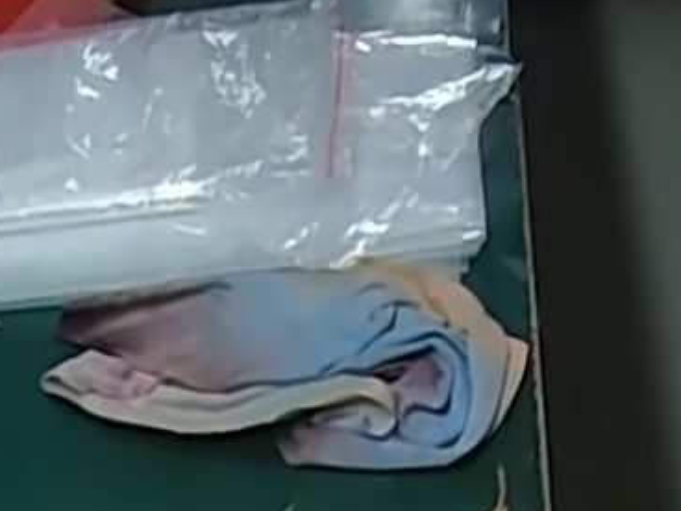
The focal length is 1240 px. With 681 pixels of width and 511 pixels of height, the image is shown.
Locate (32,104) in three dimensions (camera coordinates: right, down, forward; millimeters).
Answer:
(-147, -72, 603)

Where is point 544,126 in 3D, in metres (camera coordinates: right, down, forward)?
(0.254, -0.159, 1.527)

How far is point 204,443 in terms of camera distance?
451 mm

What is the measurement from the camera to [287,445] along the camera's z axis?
0.45 metres

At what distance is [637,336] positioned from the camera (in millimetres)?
1676

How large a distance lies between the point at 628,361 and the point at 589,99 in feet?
1.25

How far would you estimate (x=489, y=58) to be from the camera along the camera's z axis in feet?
2.18

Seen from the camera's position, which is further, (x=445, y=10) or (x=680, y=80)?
(x=680, y=80)

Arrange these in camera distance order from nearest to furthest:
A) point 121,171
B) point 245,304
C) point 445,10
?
point 245,304, point 121,171, point 445,10

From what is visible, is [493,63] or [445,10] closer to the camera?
[493,63]

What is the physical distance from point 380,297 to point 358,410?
64mm

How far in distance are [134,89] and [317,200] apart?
4.50 inches

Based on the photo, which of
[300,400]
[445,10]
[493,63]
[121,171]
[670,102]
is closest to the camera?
[300,400]

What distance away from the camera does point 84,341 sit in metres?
0.52

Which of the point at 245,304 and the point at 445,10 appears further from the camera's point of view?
the point at 445,10

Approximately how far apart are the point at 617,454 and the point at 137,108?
1.30 meters

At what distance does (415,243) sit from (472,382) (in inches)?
3.12

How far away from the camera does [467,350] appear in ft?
1.54

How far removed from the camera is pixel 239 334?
1.601ft

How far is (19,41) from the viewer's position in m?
0.67

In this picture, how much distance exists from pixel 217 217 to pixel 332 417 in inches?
6.22

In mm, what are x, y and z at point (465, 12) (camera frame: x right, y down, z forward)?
(73, -143, 721)

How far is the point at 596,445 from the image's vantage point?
173.8 cm
